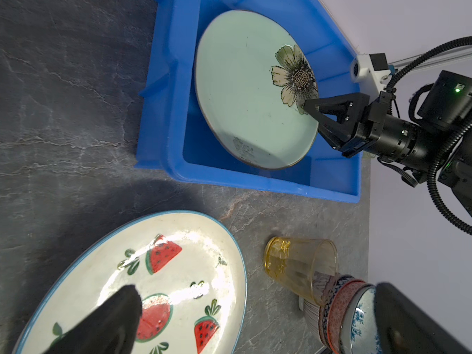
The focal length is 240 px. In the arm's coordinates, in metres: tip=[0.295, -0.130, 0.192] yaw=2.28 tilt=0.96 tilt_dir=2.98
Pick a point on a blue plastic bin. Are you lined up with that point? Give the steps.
Blue plastic bin: pixel (165, 149)
Spot straight below the gripper: (115, 242)
Gap right in the picture ≈ 0.006 m
Gap up in the picture ≈ 0.067 m
Picture right, in the arm's axes = (cos(yaw), sin(yaw)) = (cos(2.28), sin(2.28)) = (-0.651, 0.759)
Picture up, in the arm's axes = (-sin(yaw), cos(yaw)) = (-0.759, -0.651)
Move = gap right * picture right + gap up * picture up = 0.006 * (-0.651, 0.759) + 0.067 * (-0.759, -0.651) = (-0.055, -0.039) m
Target = tip + move = (0.295, -0.130) + (-0.055, -0.039) = (0.240, -0.169) m
Length of the move = sqrt((-0.055)^2 + (-0.039)^2) = 0.067 m
Lined up (within 0.02 m)? 0.067 >= 0.02, so no
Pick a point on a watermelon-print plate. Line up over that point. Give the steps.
Watermelon-print plate: pixel (174, 253)
Spot straight below the gripper: (115, 242)
Gap right in the picture ≈ 0.057 m
Gap up in the picture ≈ -0.019 m
Picture right, in the arm's axes = (cos(yaw), sin(yaw)) = (cos(2.28), sin(2.28)) = (-0.651, 0.759)
Picture up, in the arm's axes = (-sin(yaw), cos(yaw)) = (-0.759, -0.651)
Move = gap right * picture right + gap up * picture up = 0.057 * (-0.651, 0.759) + (-0.019) * (-0.759, -0.651) = (-0.023, 0.056) m
Target = tip + move = (0.295, -0.130) + (-0.023, 0.056) = (0.272, -0.074) m
Length of the move = sqrt((-0.023)^2 + 0.056^2) = 0.061 m
Lined up before moving (within 0.02 m)? 0.061 >= 0.02, so no
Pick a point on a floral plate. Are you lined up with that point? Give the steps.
Floral plate: pixel (256, 84)
Spot straight below the gripper: (115, 242)
Gap right in the picture ≈ 0.161 m
Gap up in the picture ≈ 0.171 m
Picture right, in the arm's axes = (cos(yaw), sin(yaw)) = (cos(2.28), sin(2.28)) = (-0.651, 0.759)
Picture up, in the arm's axes = (-sin(yaw), cos(yaw)) = (-0.759, -0.651)
Move = gap right * picture right + gap up * picture up = 0.161 * (-0.651, 0.759) + 0.171 * (-0.759, -0.651) = (-0.235, 0.011) m
Target = tip + move = (0.295, -0.130) + (-0.235, 0.011) = (0.060, -0.119) m
Length of the move = sqrt((-0.235)^2 + 0.011^2) = 0.235 m
Lined up (within 0.02 m)? 0.235 >= 0.02, so no
